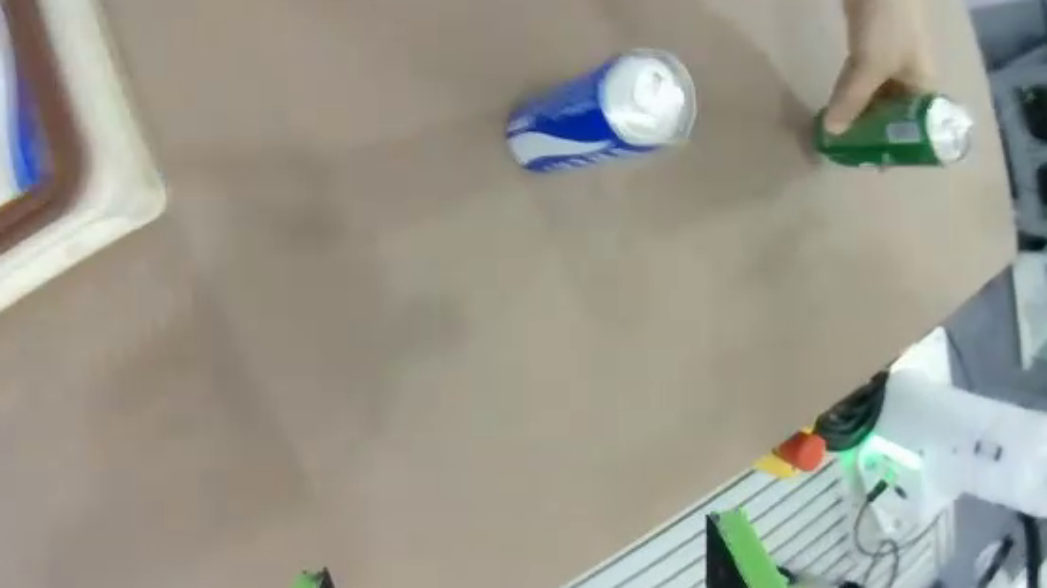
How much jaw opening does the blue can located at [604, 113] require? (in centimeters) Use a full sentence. For the blue can located at [604, 113], the width is 4.4 centimeters.
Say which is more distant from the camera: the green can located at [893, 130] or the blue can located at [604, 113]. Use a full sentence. Of the green can located at [893, 130] and the blue can located at [604, 113], the one with the larger depth is the green can.
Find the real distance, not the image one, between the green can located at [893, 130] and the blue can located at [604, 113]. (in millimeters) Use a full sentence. The actual distance between the green can located at [893, 130] and the blue can located at [604, 113] is close to 263 millimeters.
